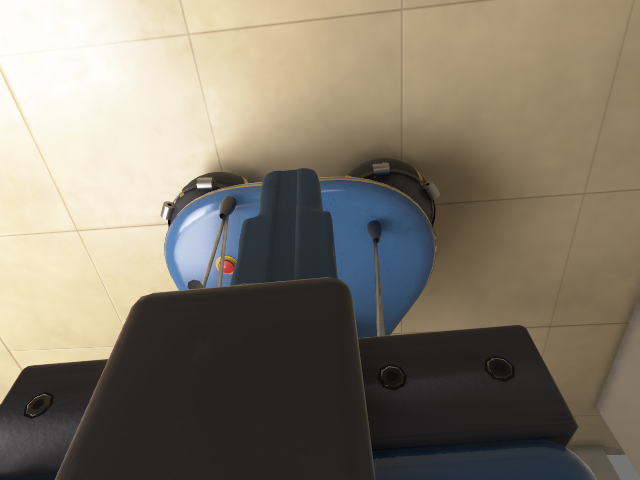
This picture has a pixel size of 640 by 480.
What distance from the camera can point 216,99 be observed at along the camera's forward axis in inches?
36.60

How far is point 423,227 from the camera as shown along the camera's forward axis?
2.555ft

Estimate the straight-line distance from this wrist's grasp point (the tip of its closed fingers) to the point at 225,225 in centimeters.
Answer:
57.2

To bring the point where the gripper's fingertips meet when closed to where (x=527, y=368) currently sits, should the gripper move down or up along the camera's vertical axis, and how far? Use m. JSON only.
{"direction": "down", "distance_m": 0.036}

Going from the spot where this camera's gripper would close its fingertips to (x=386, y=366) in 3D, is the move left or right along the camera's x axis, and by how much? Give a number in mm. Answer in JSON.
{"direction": "right", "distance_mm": 21}

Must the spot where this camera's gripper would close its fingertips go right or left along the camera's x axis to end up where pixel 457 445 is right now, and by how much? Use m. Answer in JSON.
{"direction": "right", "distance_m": 0.030}

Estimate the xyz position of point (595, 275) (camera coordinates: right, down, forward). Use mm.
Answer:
(778, 100, 1139)

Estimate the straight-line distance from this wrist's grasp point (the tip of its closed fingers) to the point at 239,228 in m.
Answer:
0.652

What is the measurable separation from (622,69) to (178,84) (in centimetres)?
96.9

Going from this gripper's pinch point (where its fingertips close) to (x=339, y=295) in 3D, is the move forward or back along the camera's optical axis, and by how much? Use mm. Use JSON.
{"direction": "back", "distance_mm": 103}

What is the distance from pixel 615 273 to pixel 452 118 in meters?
0.675

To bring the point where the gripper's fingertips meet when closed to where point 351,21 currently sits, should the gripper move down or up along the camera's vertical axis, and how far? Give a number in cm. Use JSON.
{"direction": "up", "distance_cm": 43.7}

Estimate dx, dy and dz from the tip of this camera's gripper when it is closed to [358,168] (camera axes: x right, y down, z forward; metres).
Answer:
(0.094, -0.142, 0.730)

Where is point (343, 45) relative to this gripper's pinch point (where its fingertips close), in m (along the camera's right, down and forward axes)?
(0.060, -0.399, 0.703)

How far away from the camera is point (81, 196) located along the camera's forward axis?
3.529 feet

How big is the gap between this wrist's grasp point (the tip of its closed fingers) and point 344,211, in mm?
610

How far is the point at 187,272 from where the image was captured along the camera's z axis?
85.4 centimetres

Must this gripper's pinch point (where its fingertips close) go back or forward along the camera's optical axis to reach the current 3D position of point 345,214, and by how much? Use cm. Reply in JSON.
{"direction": "forward", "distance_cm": 61.0}

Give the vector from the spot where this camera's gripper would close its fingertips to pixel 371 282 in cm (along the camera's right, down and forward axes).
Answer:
(11.8, 10.5, 69.1)

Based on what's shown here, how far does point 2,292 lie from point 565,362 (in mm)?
1815
